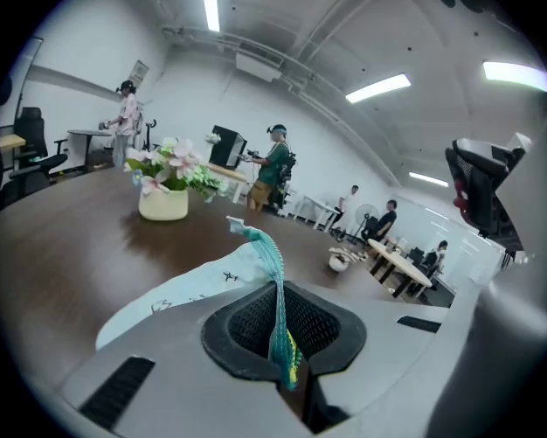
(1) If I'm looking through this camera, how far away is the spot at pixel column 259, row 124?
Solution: Maybe 268.5 cm.
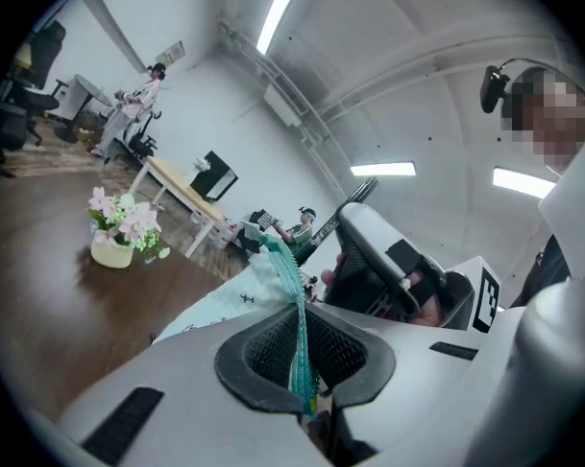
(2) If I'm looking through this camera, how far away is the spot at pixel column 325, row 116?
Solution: Maybe 261.5 cm.
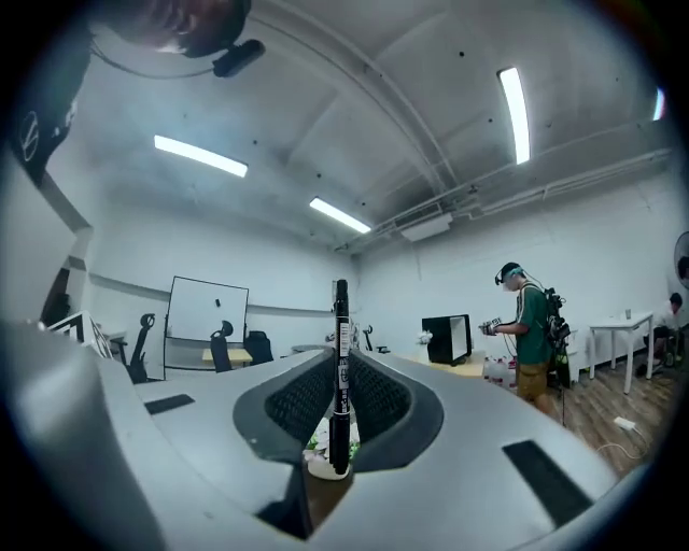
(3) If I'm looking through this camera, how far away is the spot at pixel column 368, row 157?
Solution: Maybe 220.6 cm.
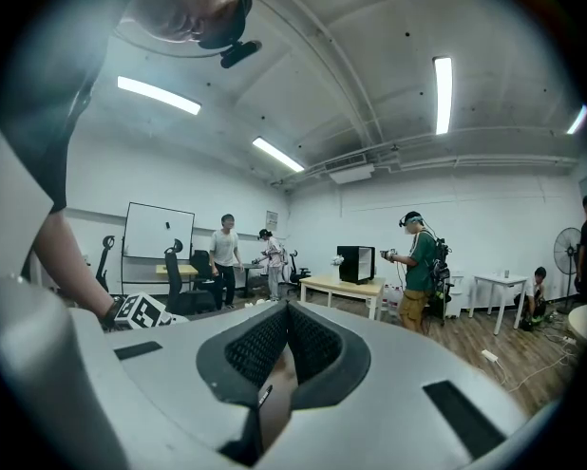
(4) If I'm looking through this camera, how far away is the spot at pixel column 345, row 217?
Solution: Maybe 348.6 cm.
